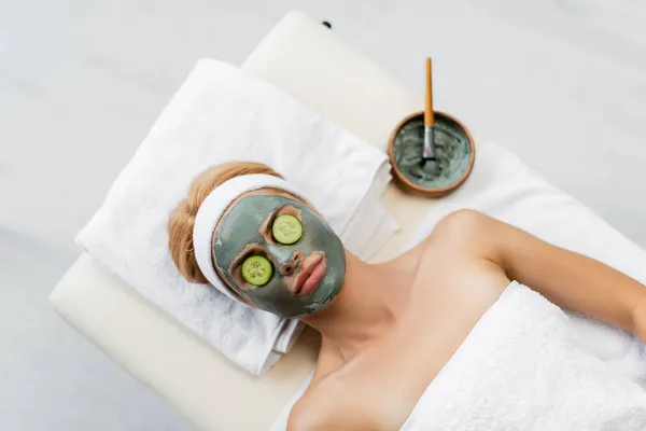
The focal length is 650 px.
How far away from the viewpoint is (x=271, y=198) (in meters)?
1.15

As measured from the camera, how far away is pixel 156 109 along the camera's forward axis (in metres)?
2.09

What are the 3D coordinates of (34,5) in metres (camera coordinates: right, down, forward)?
(-0.96, -0.70, 2.17)

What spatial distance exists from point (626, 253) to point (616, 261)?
26 millimetres

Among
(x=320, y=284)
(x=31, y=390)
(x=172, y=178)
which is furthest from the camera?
(x=31, y=390)

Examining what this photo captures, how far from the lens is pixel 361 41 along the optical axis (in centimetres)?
209

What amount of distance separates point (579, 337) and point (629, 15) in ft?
3.97

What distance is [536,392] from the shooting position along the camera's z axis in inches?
45.1

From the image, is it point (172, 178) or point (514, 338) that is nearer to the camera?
point (514, 338)

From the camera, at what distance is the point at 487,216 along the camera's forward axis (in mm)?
1301

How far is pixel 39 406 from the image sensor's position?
1.94 metres

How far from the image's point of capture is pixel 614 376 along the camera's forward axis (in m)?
1.19

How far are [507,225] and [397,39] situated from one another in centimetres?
99

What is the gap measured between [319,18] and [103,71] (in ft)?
2.36

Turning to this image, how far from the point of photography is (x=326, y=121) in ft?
4.68

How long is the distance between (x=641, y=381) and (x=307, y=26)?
106cm

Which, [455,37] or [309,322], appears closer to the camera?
[309,322]

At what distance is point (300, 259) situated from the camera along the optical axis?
1.12 metres

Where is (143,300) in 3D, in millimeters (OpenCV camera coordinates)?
(-394, 186, 1429)

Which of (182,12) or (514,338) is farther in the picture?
(182,12)

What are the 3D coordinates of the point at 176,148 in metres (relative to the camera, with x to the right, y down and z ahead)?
(-0.32, -0.15, 1.41)

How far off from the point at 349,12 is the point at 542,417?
1.43 meters

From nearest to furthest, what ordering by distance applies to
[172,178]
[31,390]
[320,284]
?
[320,284] < [172,178] < [31,390]
